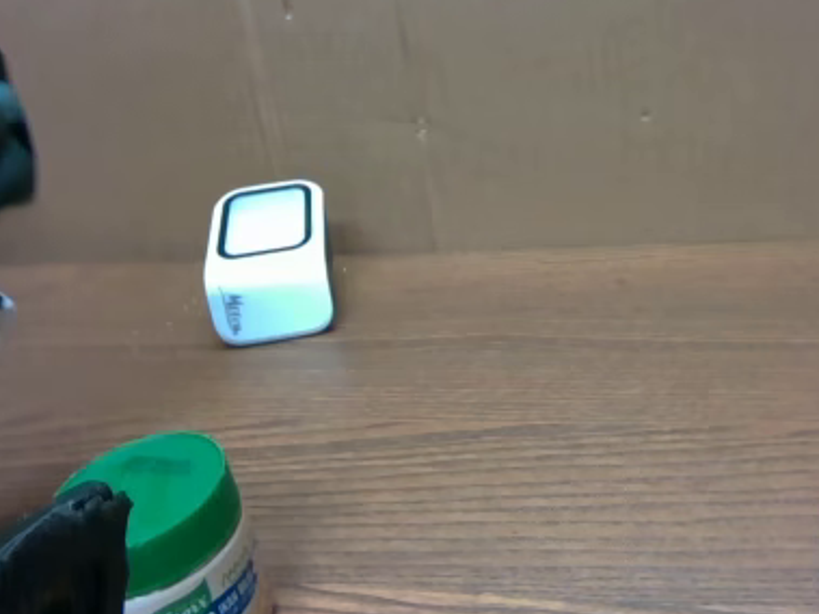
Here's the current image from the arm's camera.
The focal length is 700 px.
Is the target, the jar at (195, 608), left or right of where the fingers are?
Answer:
Left
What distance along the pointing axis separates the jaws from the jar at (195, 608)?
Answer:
0.108 metres
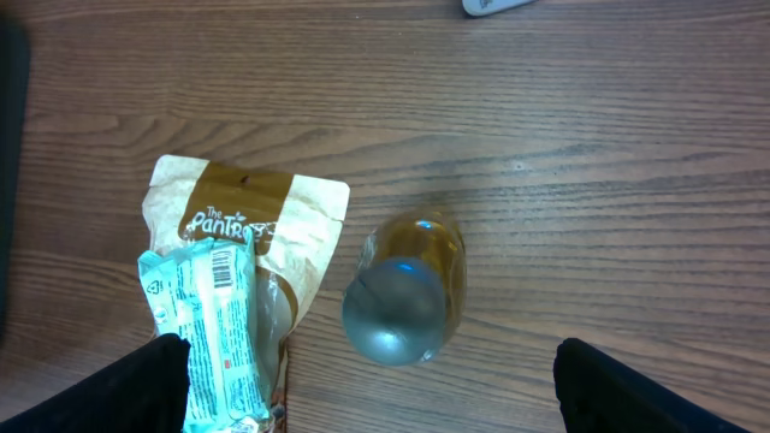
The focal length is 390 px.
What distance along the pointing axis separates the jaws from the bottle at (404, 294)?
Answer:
0.021 metres
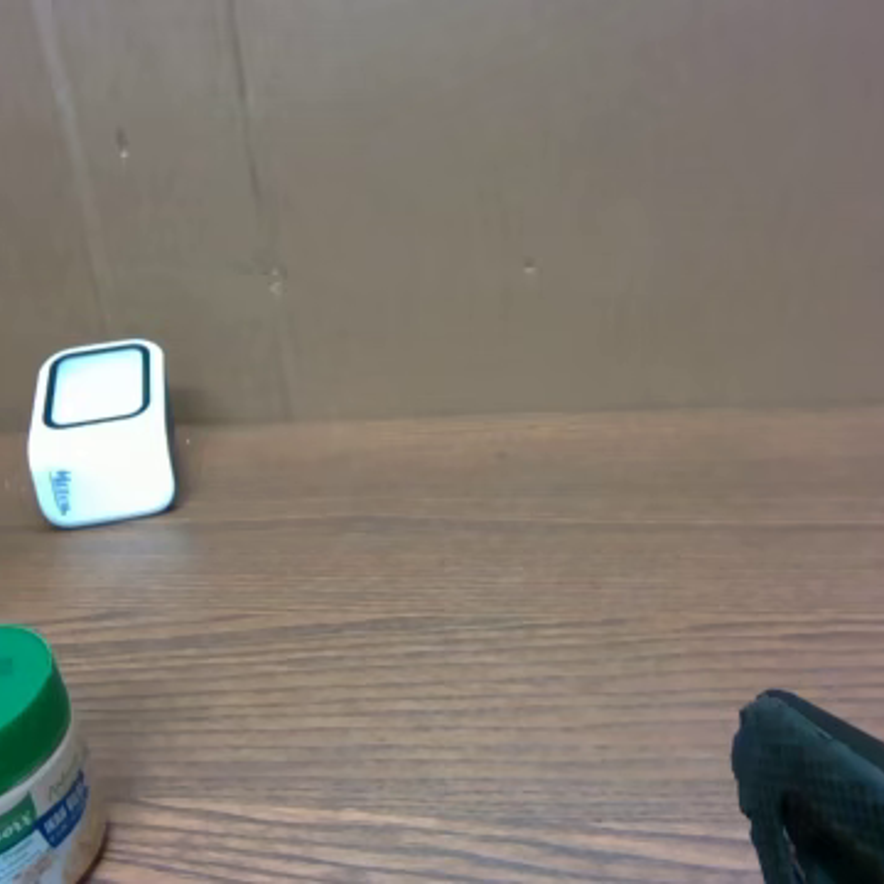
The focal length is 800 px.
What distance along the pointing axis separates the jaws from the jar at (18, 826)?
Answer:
0.108 metres
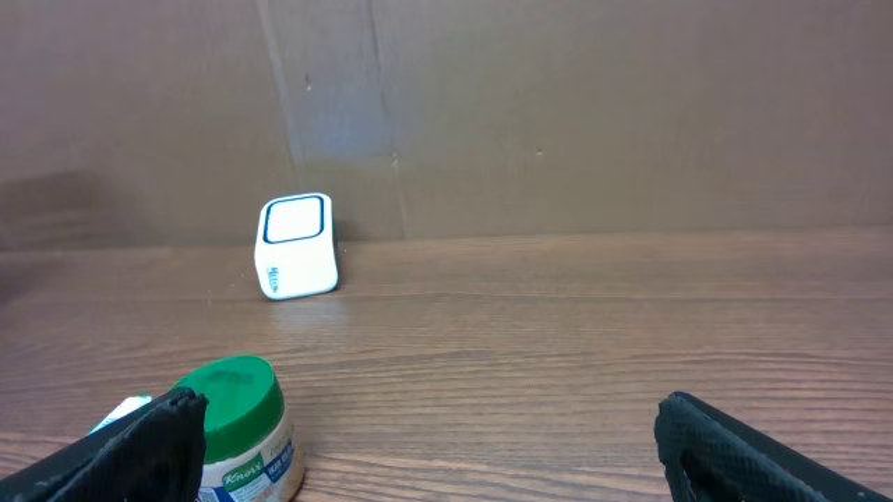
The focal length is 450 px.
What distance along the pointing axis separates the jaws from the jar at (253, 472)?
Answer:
0.109 metres
